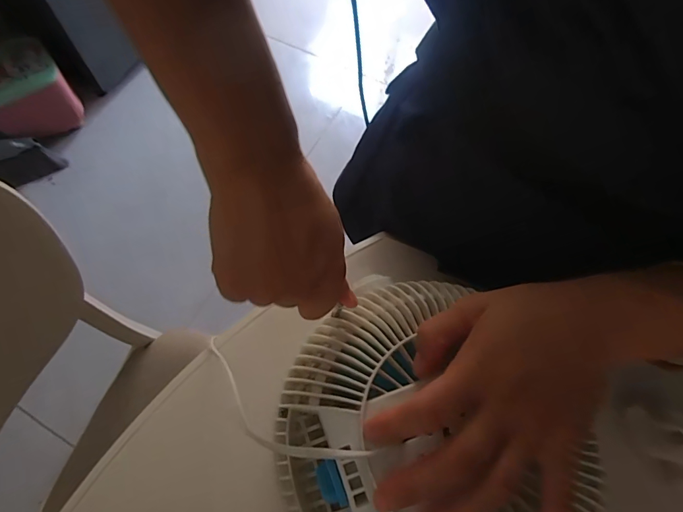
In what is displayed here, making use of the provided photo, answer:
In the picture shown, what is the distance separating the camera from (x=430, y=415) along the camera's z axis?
0.693 ft

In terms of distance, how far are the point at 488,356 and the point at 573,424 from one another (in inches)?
2.00

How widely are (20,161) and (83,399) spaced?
0.763 m

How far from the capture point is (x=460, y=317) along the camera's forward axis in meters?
0.239

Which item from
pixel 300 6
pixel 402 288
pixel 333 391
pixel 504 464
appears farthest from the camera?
pixel 300 6

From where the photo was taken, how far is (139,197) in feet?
4.570

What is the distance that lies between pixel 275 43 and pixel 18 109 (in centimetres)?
91.2

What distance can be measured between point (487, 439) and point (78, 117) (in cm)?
154.8

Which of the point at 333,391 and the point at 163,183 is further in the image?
the point at 163,183

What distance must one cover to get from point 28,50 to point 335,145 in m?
1.027

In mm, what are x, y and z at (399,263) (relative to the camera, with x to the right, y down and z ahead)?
(56, 7, 402)

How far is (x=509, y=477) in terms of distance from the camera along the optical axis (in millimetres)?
205

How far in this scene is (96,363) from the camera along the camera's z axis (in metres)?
1.074

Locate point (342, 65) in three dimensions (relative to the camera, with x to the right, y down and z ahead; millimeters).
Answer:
(2, -1084, 2262)

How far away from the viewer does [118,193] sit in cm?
136.3

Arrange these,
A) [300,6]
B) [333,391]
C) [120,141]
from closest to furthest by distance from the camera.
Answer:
1. [333,391]
2. [120,141]
3. [300,6]

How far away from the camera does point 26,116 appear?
46.23 inches

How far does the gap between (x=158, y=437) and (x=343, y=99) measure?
7.471ft

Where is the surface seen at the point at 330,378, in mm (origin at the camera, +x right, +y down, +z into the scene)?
(-7, 77, 256)

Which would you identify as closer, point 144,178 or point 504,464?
point 504,464

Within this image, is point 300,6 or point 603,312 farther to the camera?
point 300,6

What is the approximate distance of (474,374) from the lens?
21.8cm

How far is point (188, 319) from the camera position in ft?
3.587
